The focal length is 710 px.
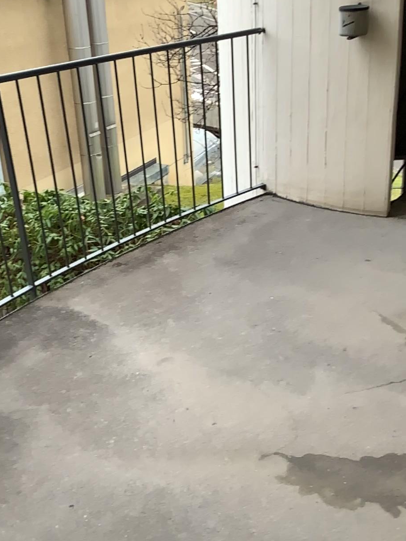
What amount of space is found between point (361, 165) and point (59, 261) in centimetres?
182

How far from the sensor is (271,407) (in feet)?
7.98

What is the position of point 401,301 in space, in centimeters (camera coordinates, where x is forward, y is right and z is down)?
(314, 87, 13)

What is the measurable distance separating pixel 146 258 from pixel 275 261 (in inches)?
26.4

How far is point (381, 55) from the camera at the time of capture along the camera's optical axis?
3844 millimetres

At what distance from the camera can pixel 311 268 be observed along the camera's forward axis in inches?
138

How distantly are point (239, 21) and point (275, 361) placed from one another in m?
2.49

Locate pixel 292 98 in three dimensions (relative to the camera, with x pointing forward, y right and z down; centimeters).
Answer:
(419, 53, -102)

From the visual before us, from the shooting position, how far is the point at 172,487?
2071 millimetres

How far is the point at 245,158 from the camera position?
4789 mm

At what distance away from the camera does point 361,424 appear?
233 cm

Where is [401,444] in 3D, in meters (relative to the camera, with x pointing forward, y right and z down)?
(2.23, 0.62, 0.54)

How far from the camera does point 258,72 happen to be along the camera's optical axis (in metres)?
4.54

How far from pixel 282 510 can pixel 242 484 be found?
0.15 metres

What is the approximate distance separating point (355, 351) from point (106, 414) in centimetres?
100

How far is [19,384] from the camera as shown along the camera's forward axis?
261 cm

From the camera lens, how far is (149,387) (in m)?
2.56
